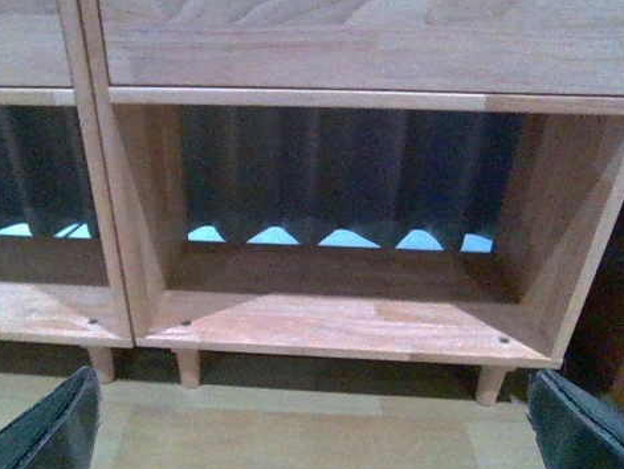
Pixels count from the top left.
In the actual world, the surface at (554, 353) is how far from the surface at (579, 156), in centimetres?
Approximately 26 cm.
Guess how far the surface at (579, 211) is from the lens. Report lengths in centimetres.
The surface at (579, 211) sits about 67 cm away.
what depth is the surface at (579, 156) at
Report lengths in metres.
About 0.67 m.
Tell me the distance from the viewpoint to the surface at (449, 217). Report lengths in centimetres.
The camera is 95 cm from the surface at (449, 217).
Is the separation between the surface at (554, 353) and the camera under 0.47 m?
No
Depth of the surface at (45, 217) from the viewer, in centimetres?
About 94 cm.
